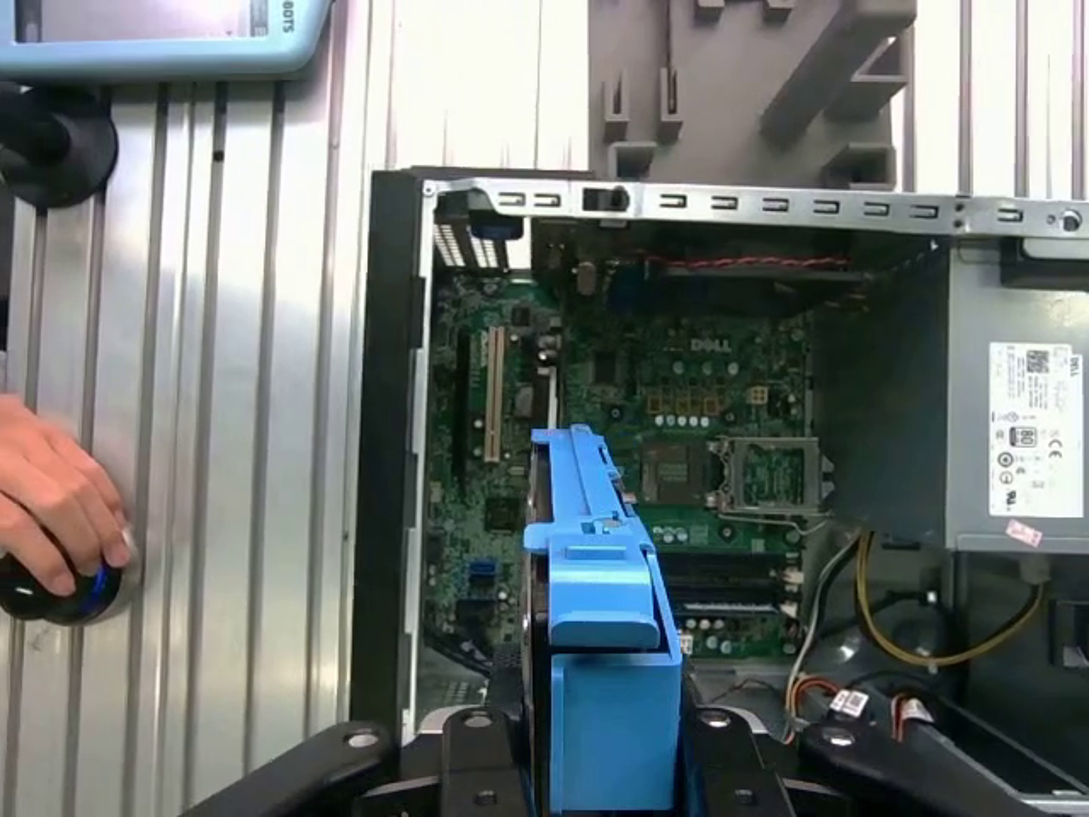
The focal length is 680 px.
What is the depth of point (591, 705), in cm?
10.9
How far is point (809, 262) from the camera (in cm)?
29.5
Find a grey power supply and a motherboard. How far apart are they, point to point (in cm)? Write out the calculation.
Grey power supply: pixel (1021, 424), depth ≈ 29.9 cm
Motherboard: pixel (681, 424), depth ≈ 43.2 cm
Offset across the image ≈ 12.5 cm
Depth offset = 43.2 - 29.9 = 13.3 cm
Total distance = √(offset across the image² + depth offset²) = √(12.5² + 13.3²) = 18.3 cm
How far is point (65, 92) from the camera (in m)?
0.455
